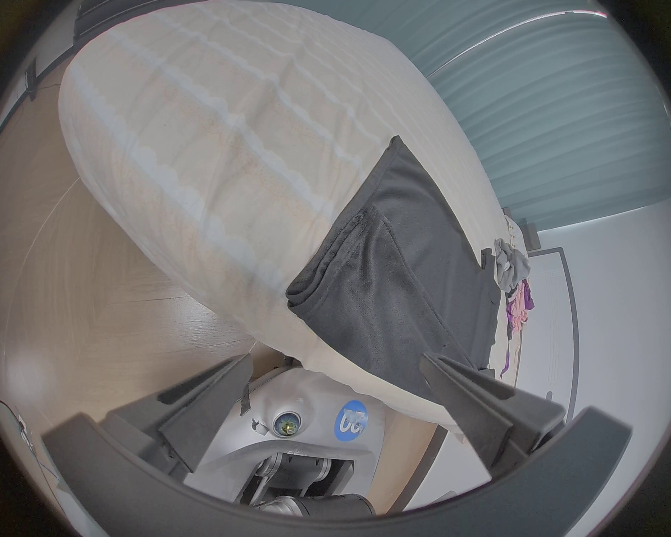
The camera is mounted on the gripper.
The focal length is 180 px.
**How far does the camera sit from the spot at pixel (366,210)?**
Around 189 mm.

**camera to the spot at pixel (237,147) distance pls**
Around 122 mm.

**Based on this photo, what's the distance between the spot at pixel (452,275) and the spot at pixel (237,147)?**
Around 350 mm.

**When you look at this picture and think about how far things are from the camera, which would you say is nearer, the spot at pixel (216,351) or the spot at pixel (372,126)?**
The spot at pixel (372,126).

**How much distance separates the camera from the spot at pixel (370,347)?**
Around 169 mm.

**Which is nearest the camera out of the spot at pixel (218,232) and the spot at pixel (452,275)?**
The spot at pixel (218,232).

**Please give distance of the spot at pixel (216,351) from the spot at pixel (366,210).**
Around 515 mm.

